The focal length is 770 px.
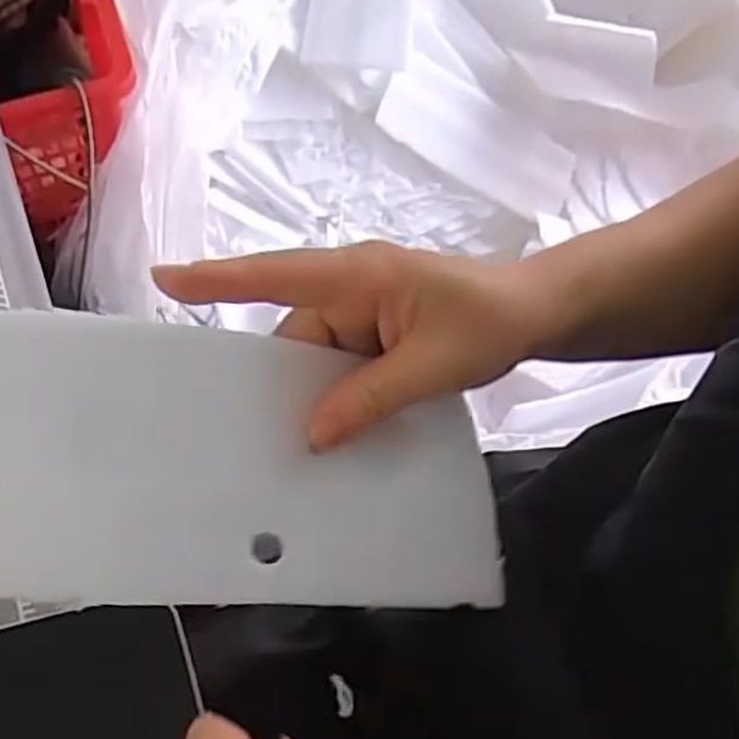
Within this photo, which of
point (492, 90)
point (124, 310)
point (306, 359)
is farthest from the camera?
point (492, 90)

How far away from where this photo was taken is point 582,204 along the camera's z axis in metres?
0.828

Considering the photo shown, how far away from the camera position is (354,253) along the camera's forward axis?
282 mm

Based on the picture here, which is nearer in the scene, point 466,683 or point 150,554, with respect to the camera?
point 150,554

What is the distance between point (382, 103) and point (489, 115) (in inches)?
4.54

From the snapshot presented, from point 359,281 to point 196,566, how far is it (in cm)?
11.5

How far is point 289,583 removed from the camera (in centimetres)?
26.5

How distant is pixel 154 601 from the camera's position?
0.245 metres

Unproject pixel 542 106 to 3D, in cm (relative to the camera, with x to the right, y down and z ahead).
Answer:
(16.5, -25.4, 84.8)

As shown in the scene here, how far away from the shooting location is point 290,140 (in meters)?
0.754

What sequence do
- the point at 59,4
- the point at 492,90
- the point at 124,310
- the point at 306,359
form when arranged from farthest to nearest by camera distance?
the point at 492,90
the point at 59,4
the point at 124,310
the point at 306,359

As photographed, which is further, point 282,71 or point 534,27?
point 534,27

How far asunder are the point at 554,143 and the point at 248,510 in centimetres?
67.1

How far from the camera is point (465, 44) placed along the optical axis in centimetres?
83.9

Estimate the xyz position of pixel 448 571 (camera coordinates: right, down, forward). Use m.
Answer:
(0.030, 0.080, 0.296)

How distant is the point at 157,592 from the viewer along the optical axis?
0.810ft

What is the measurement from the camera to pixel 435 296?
11.34 inches

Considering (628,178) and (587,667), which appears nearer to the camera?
(587,667)

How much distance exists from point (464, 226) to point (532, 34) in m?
0.245

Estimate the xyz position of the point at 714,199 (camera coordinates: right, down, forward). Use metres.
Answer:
(0.151, -0.072, 0.383)

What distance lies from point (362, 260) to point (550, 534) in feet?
0.527

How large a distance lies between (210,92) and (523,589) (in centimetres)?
53.3

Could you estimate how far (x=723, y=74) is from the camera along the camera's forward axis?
99.4cm
